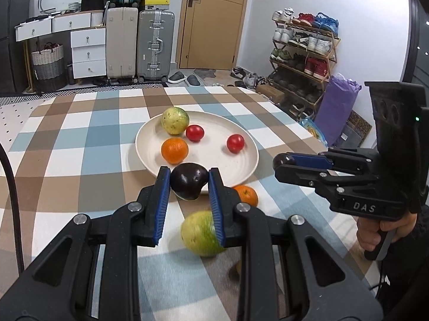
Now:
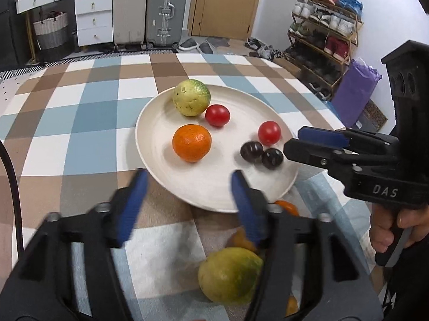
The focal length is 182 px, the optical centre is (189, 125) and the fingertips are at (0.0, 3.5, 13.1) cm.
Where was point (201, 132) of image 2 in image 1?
[180, 141]
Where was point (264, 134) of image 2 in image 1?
[230, 143]
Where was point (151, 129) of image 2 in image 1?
[146, 143]
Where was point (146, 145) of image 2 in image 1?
[143, 154]
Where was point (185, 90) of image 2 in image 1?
[170, 115]
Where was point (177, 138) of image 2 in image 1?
[164, 148]
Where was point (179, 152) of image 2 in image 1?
[166, 157]
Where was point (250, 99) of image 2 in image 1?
[222, 120]
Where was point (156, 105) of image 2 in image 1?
[149, 127]
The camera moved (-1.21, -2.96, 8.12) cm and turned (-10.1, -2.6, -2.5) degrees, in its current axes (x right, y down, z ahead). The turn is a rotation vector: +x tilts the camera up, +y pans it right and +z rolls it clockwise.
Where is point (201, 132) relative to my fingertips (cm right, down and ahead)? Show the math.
In image 1: (180, 141)
Lens distortion: small
With the camera's turn undone = (180, 141) rotated by (10.1, 2.6, 2.5) degrees = (188, 109)
Disparity in y = 109 - 132 = -23 px
Pixels from centre = 109 - 125 = -16 px
Depth = (focal length × move down - pixels from centre × move ahead) / disparity = (182 × (-2.96) - (-16) × 8.12) / (-23) = (-538.72 - (-129.92)) / (-23) = -408.8 / (-23) = 17.8 cm
Right of the camera = (x - centre x) × depth / focal length = (201 - 189) × 17.8 / 182 = 1.2 cm
Down from the camera = (y - centre y) × depth / focal length = (132 - 125) × 17.8 / 182 = 0.7 cm
From the fingertips = (right, down, depth) - fingertips = (1.2, 0.7, 17.8) - (0.0, 3.5, 13.1) = (1.2, -2.8, 4.7) cm
Between the fingers? no
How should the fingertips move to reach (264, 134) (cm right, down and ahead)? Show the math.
In image 1: (230, 143)
Lens distortion: too large to triangulate
Estimated depth ≈ 21.4 cm
Right of the camera ≈ 9.4 cm
Down from the camera ≈ 1.1 cm
From the fingertips = (right, down, depth) - fingertips = (9.4, 1.1, 21.4) - (0.0, 3.5, 13.1) = (9.4, -2.4, 8.3) cm
Between the fingers? no
